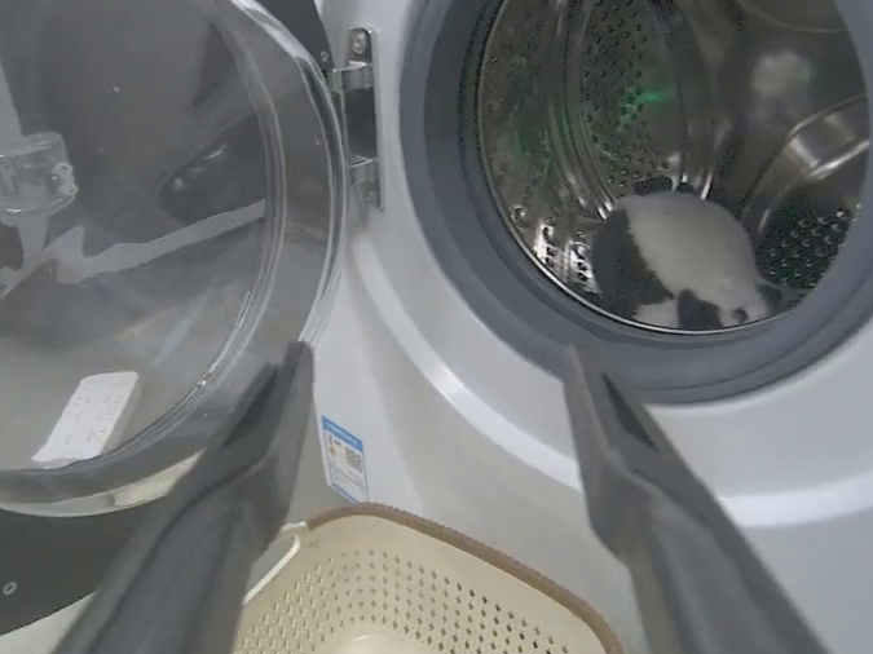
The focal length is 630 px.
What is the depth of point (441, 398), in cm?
55.5
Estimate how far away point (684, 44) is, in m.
0.668
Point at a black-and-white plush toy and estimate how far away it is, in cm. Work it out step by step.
Pixel: (674, 264)
Endpoints: (592, 261), (754, 261)
Apparent span = 754 - 592 = 162 px
Physical span ~ 14.8 cm
Depth = focal length * physical span / apparent span = 630 * 14.8 / 162 = 57.6 cm
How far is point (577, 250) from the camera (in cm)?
66.8
